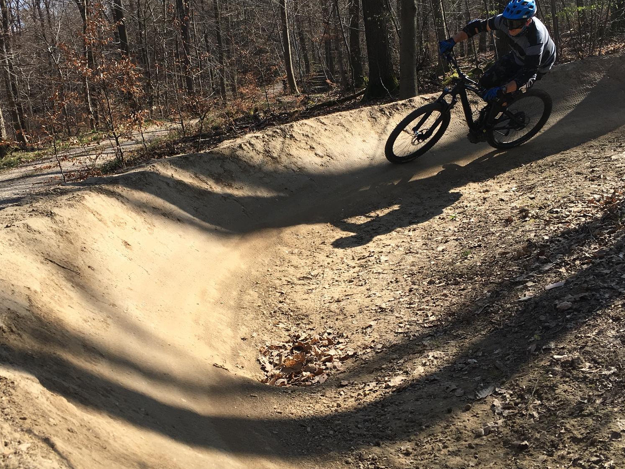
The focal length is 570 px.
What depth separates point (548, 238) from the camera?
6523 mm

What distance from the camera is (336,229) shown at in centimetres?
867

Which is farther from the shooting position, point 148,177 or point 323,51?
point 323,51

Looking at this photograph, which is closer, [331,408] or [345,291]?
[331,408]

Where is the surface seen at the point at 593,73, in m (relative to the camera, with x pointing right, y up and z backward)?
(5.82, 3.33, -11.61)

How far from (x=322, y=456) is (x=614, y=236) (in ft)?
12.6

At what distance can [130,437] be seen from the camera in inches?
150

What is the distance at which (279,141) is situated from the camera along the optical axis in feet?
33.8

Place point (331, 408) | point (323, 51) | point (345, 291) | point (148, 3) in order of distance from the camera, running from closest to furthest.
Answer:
point (331, 408) < point (345, 291) < point (148, 3) < point (323, 51)

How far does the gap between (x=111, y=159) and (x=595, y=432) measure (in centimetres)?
1220

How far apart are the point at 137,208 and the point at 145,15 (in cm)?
2492

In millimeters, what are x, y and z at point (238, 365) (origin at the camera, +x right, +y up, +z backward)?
(-738, -1304, -5679)

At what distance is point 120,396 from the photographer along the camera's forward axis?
440 cm

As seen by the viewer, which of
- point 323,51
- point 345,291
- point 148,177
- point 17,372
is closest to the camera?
point 17,372

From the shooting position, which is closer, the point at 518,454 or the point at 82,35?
the point at 518,454

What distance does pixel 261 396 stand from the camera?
5.14 metres

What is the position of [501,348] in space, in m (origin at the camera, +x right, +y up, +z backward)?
(1.67, -1.00, -5.02)

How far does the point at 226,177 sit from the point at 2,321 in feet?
17.3

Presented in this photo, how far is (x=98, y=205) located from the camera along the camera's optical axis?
7403mm

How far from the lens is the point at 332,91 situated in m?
21.6

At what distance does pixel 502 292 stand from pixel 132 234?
4.61 metres

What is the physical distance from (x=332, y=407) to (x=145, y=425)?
5.41ft

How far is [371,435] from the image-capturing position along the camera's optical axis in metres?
4.58
